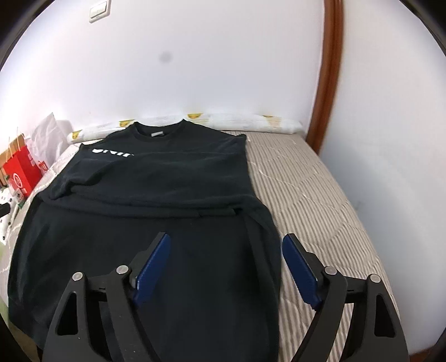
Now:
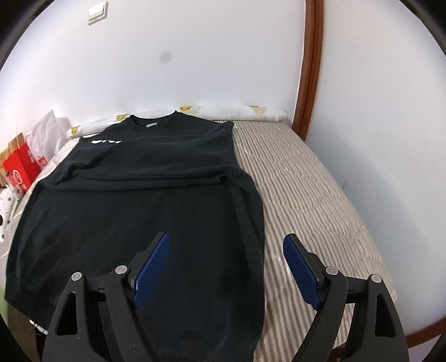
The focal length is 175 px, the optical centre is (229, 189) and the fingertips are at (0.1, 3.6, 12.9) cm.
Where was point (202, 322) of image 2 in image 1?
out of view
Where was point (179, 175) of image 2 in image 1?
[189, 205]
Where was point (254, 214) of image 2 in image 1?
[271, 251]
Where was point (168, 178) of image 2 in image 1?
[177, 207]
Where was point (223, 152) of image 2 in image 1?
[237, 177]
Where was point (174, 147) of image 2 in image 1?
[182, 169]
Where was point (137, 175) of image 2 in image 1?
[141, 201]
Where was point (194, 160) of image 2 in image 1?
[205, 187]
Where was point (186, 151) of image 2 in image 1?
[196, 174]
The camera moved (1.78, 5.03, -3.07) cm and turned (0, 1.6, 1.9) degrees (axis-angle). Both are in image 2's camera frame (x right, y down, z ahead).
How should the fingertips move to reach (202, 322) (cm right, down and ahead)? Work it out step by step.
In image 1: out of view, so can't triangulate
Depth ≈ 14.1 cm
Right of the camera ≈ -2.8 cm
Down from the camera ≈ 13.9 cm
Offset = (right, down, depth) - fingertips = (-2.8, 13.9, 14.1) - (0.1, 3.6, 12.9) = (-2.9, 10.3, 1.2) cm
If I closed now, would that point be between the fingertips? no
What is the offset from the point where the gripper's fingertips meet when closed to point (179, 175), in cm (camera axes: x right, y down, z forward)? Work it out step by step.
In image 1: (189, 205)
Lens distortion: small
With the camera's turn undone = (189, 205) rotated by (0, -1.6, -1.9) degrees = (184, 207)
Shift in y = 207 - 175 = 32 px
Pixels from centre = 207 - 189 = 18 px
Depth = (focal length · move down - pixels from centre · move ahead) / shift = (175 · 5.03 - 18 · (-3.07)) / 32 = (880.25 - (-55.26)) / 32 = 935.51 / 32 = 29.2 cm
Right of the camera ≈ -8.6 cm
Down from the camera ≈ -2.3 cm
Offset = (right, down, depth) - fingertips = (-8.6, -2.3, 29.2) - (0.1, 3.6, 12.9) = (-8.7, -5.9, 16.3) cm
If I closed now, would that point be between the fingertips? no
